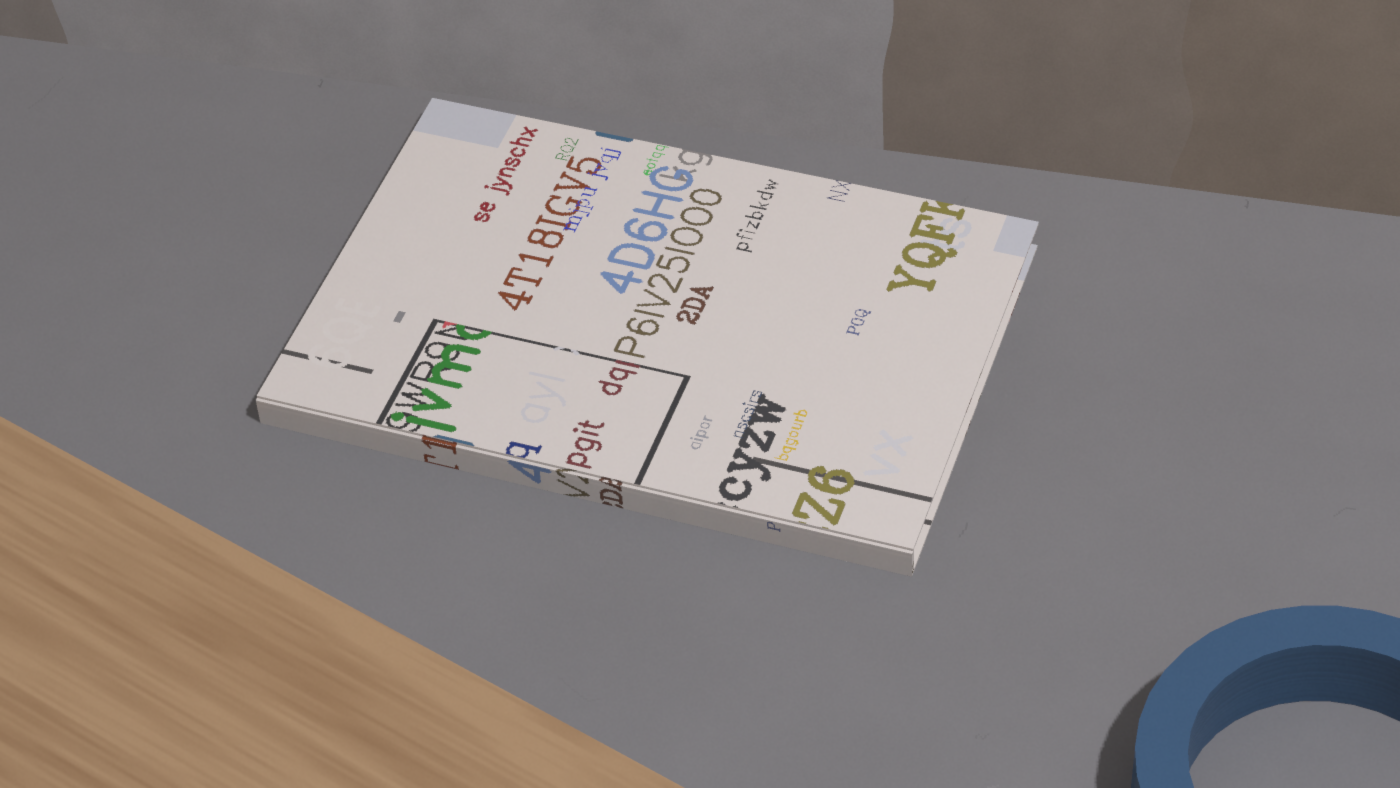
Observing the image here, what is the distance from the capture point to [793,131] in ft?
4.224

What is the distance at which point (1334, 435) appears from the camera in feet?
2.961

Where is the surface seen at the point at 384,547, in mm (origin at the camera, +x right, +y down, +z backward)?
(-89, 43, -888)

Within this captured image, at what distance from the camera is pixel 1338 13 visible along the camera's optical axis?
1179 mm

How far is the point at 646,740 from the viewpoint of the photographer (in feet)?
2.751

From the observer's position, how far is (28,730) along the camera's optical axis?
849 mm

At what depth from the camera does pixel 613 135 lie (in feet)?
3.233

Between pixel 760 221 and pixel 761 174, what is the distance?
0.068ft

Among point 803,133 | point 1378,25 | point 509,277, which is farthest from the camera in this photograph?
point 803,133

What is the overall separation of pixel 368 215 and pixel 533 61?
1.114 ft

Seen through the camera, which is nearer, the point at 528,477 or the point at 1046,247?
the point at 528,477

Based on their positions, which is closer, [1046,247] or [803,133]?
[1046,247]

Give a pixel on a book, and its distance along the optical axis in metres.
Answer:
(660, 332), 0.926 metres

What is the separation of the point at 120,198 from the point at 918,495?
0.282 m

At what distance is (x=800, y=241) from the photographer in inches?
37.39

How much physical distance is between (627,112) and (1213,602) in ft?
1.646

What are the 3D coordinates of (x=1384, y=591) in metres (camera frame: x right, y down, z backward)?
(0.188, 0.054, -0.863)

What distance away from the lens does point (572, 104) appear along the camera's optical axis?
1.305 m
